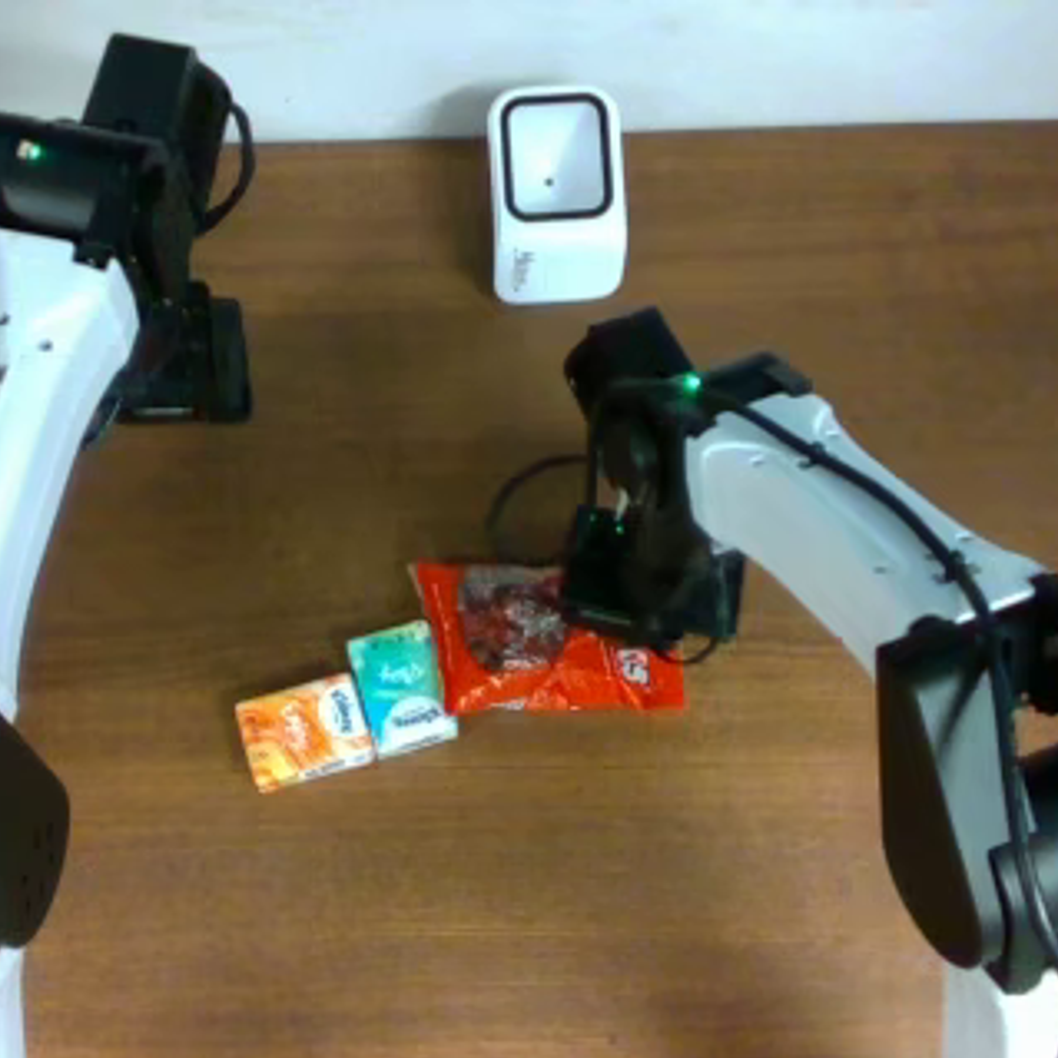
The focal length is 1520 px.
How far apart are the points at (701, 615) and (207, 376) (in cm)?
30.4
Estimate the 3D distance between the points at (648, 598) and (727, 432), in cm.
18.6
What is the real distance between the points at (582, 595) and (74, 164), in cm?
39.0
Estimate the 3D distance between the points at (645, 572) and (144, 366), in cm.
28.4
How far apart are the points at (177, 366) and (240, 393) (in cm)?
4.0
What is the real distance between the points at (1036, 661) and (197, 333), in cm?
42.3
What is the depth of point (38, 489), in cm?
53.9
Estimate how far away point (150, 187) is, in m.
0.575
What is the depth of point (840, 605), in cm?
59.3
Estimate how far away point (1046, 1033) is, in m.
0.570
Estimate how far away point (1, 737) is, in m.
0.488
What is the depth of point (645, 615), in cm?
84.3
